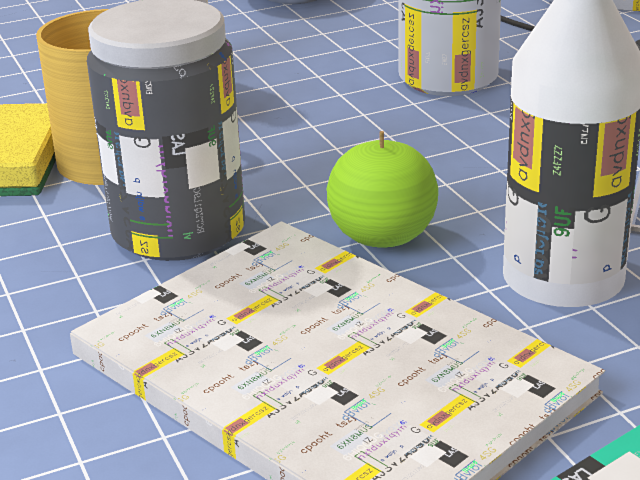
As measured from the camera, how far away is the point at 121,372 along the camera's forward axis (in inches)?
25.21

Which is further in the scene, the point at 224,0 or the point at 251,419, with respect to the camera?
the point at 224,0

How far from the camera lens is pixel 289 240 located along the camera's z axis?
0.740 m

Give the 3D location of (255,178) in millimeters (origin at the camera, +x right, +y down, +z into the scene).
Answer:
(-43, -41, 841)

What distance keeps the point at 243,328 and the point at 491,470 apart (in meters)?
0.161

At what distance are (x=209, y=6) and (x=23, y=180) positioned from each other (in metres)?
0.189

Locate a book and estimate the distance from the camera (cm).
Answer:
[336, 367], 62.9 cm

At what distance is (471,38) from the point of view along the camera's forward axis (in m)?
0.920

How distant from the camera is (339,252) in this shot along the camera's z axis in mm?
726

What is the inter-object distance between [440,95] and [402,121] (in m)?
0.054

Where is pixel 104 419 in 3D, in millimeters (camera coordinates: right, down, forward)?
(-107, 89, 622)

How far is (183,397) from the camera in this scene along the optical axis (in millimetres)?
612

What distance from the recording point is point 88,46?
0.867 meters

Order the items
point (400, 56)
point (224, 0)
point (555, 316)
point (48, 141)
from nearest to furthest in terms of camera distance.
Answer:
point (555, 316) → point (48, 141) → point (400, 56) → point (224, 0)

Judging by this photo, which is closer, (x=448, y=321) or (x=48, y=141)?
(x=448, y=321)

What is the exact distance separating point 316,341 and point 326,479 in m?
0.107

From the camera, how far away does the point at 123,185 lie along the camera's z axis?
72.8cm

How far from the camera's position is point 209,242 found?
29.38 inches
